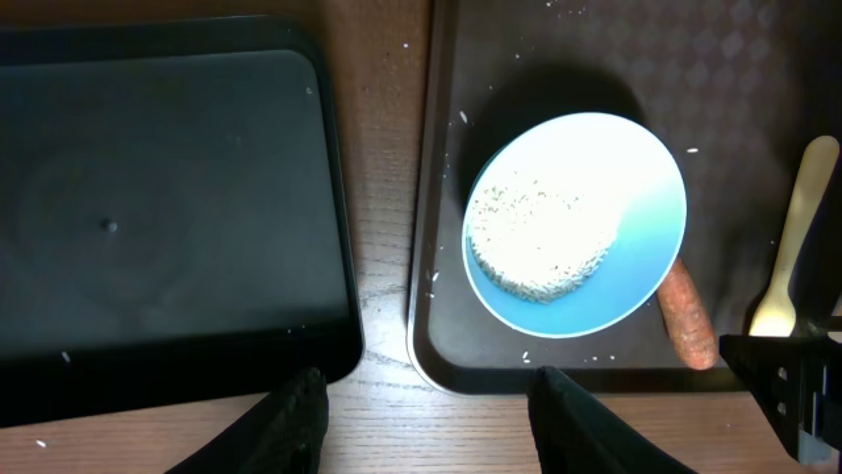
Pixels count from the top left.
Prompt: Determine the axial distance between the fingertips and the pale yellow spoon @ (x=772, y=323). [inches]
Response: About 7 in along the axis.

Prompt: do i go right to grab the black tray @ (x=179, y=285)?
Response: nope

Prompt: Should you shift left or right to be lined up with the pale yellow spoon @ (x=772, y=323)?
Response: Easy: right.

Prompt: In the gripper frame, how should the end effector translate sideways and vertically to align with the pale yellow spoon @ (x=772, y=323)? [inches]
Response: It's 10 in to the right and 5 in down.

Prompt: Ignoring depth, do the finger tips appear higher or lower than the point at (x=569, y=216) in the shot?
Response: The finger tips are lower in the shot.

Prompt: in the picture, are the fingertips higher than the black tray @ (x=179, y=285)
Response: Nope.

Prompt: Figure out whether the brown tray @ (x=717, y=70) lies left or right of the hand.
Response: The answer is right.

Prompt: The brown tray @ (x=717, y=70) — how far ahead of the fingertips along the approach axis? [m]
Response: Close to 0.20 m.

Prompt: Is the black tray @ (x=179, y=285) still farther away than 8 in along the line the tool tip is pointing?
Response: nope

